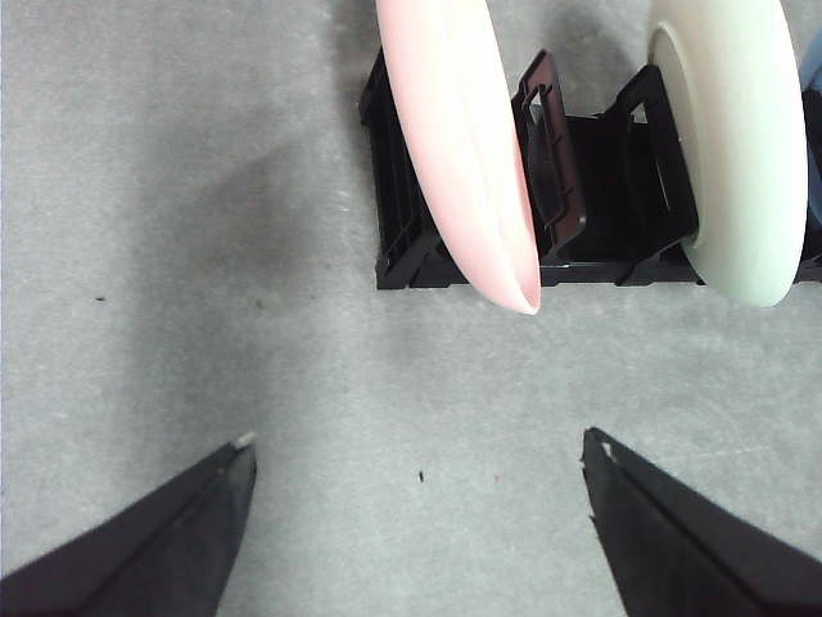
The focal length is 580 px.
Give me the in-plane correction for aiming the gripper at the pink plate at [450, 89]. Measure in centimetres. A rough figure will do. right 1 centimeter, up 7 centimeters
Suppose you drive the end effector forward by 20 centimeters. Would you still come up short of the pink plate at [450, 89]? nope
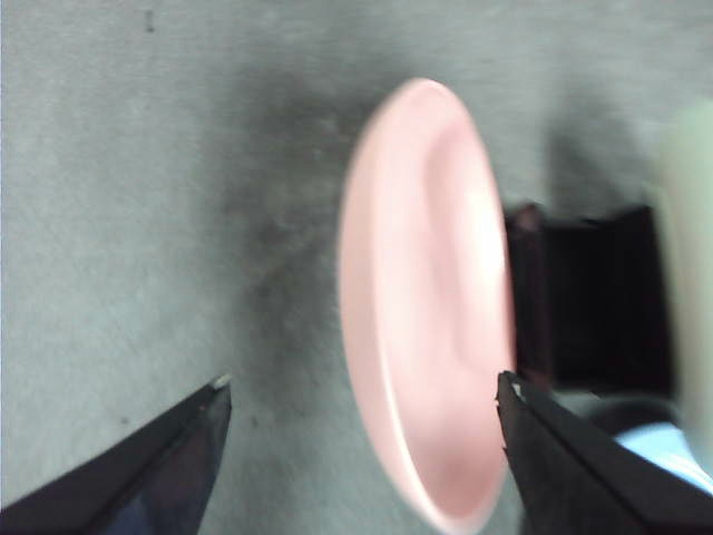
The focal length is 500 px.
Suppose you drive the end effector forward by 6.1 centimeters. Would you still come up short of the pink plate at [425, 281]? yep
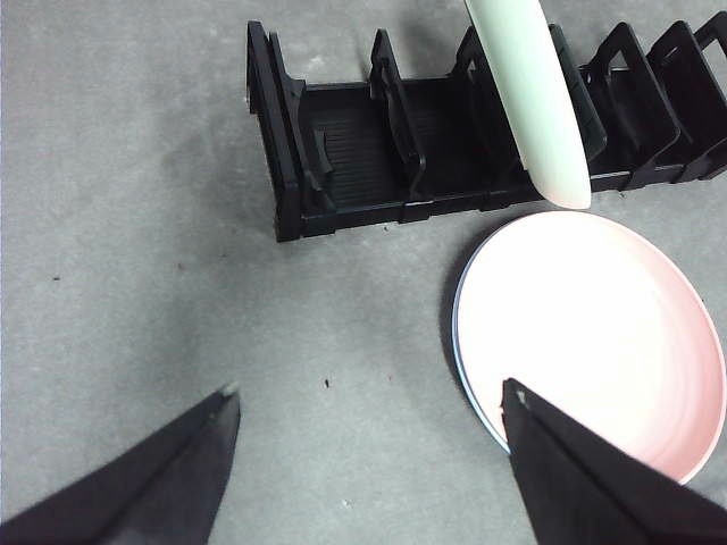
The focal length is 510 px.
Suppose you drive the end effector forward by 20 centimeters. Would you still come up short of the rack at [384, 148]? yep
